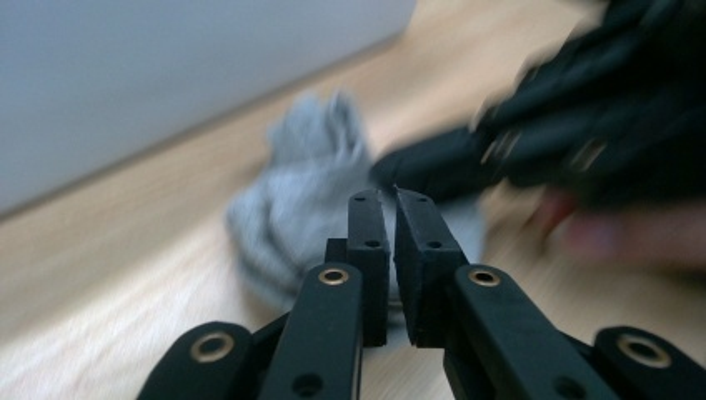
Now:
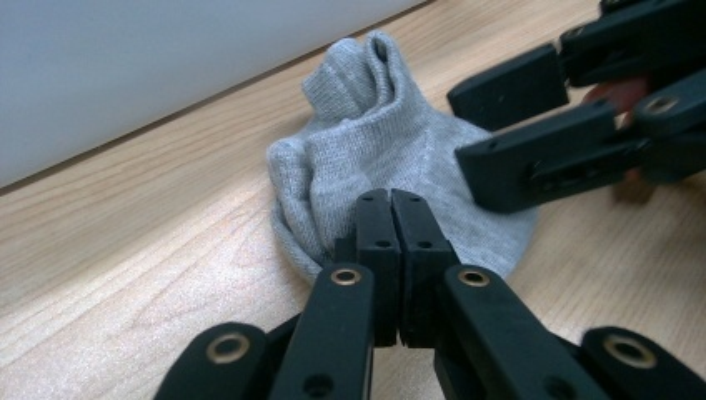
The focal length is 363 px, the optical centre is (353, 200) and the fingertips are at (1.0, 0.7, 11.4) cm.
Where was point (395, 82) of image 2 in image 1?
[353, 139]
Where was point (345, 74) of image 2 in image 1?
[306, 131]
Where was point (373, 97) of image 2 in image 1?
[332, 150]
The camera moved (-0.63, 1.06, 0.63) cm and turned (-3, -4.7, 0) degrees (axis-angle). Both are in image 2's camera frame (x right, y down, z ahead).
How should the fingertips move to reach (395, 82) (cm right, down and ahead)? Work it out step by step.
In image 1: (353, 139)
Lens distortion: small
With the camera's turn undone = (353, 139) rotated by (3, 4.7, 0) degrees = (383, 119)
Disparity in y = 119 - 82 = 37 px
Pixels from centre = 119 - 200 = -81 px
Depth = (focal length * move down - pixels from centre * move ahead) / disparity = (363 * 1.06 - (-81) * 0.63) / 37 = (384.78 - (-51.03)) / 37 = 435.81 / 37 = 11.8 cm
Right of the camera = (x - centre x) * depth / focal length = (395 - 353) * 11.8 / 363 = 1.4 cm
Down from the camera = (y - centre y) * depth / focal length = (82 - 200) * 11.8 / 363 = -3.8 cm
From the fingertips = (right, down, depth) - fingertips = (1.4, -3.8, 11.8) - (1.0, 0.7, 11.4) = (0.4, -4.5, 0.4) cm
Between the fingers? no
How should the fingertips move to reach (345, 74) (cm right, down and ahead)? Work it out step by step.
In image 1: (306, 131)
Lens distortion: small
With the camera's turn undone = (306, 131) rotated by (3, 4.7, 0) degrees = (336, 112)
Disparity in y = 112 - 74 = 38 px
Pixels from centre = 112 - 200 = -88 px
Depth = (focal length * move down - pixels from centre * move ahead) / disparity = (363 * 1.06 - (-88) * 0.63) / 38 = (384.78 - (-55.44)) / 38 = 440.22 / 38 = 11.6 cm
Right of the camera = (x - centre x) * depth / focal length = (345 - 353) * 11.6 / 363 = -0.3 cm
Down from the camera = (y - centre y) * depth / focal length = (74 - 200) * 11.6 / 363 = -4.0 cm
From the fingertips = (right, down, depth) - fingertips = (-0.3, -4.0, 11.6) - (1.0, 0.7, 11.4) = (-1.3, -4.7, 0.2) cm
Between the fingers? no
